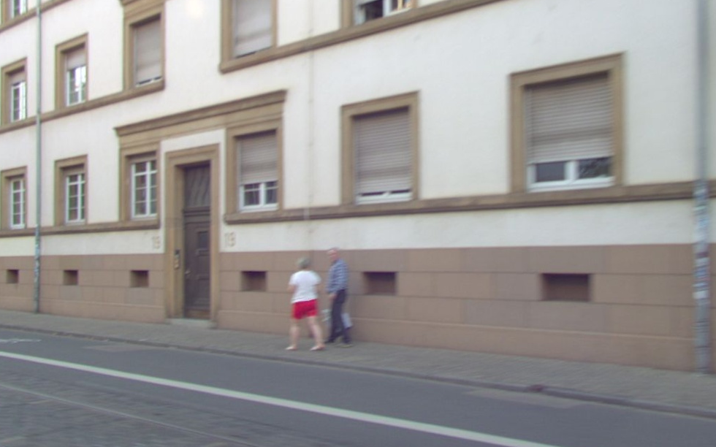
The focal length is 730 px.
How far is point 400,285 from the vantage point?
12.9m

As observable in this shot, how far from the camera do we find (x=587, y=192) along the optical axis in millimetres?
10346

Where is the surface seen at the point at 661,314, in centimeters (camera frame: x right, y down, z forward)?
(406, 119, 972)

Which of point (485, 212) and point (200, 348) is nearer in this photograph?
point (485, 212)

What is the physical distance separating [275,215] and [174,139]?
389cm

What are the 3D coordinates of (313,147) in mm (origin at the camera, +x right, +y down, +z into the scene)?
(-852, -1415, 14030)

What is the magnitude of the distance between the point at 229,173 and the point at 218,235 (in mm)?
1330

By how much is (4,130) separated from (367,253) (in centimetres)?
1505

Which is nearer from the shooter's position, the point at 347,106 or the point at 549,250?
the point at 549,250

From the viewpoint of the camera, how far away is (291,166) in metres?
14.4

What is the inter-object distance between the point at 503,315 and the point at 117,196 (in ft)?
36.4

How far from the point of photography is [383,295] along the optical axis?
13.0m

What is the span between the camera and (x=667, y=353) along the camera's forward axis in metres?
9.67

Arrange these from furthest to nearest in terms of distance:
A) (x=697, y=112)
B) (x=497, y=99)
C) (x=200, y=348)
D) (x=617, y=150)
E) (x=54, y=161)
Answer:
(x=54, y=161) > (x=200, y=348) > (x=497, y=99) > (x=617, y=150) > (x=697, y=112)

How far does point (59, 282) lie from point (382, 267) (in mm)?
11422

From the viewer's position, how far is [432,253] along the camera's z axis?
1214cm

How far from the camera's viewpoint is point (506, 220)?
37.0ft

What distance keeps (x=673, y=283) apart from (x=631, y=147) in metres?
1.88

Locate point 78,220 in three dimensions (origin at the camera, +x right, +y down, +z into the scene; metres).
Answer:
(-7.71, -0.05, 20.07)

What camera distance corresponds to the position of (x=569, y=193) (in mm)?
10521

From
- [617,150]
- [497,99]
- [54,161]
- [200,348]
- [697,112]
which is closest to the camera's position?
[697,112]

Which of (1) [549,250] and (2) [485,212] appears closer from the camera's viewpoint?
(1) [549,250]

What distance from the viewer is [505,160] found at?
11.3 metres
